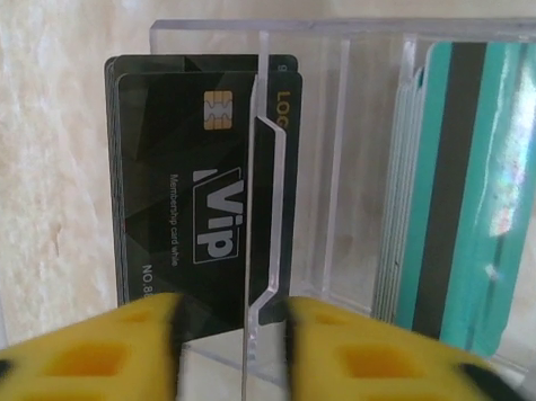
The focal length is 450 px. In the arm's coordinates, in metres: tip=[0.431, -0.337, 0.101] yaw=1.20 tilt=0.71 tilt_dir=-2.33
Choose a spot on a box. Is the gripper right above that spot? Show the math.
Box: pixel (362, 29)
Going straight down, the gripper lands at: (381, 214)
Error right in the picture: about -0.010 m
Error up in the picture: about 0.064 m
Picture right, in the arm's axes = (cos(yaw), sin(yaw)) = (cos(1.20), sin(1.20)) = (0.362, 0.932)
Picture up, in the arm's axes = (-sin(yaw), cos(yaw)) = (-0.932, 0.362)
Move = error right * picture right + error up * picture up = -0.010 * (0.362, 0.932) + 0.064 * (-0.932, 0.362) = (-0.063, 0.014) m
Goal = tip + move = (0.431, -0.337) + (-0.063, 0.014) = (0.368, -0.323) m
Length of the move = sqrt((-0.063)^2 + 0.014^2) = 0.065 m
Lined up (within 0.02 m)? 0.065 >= 0.02, so no
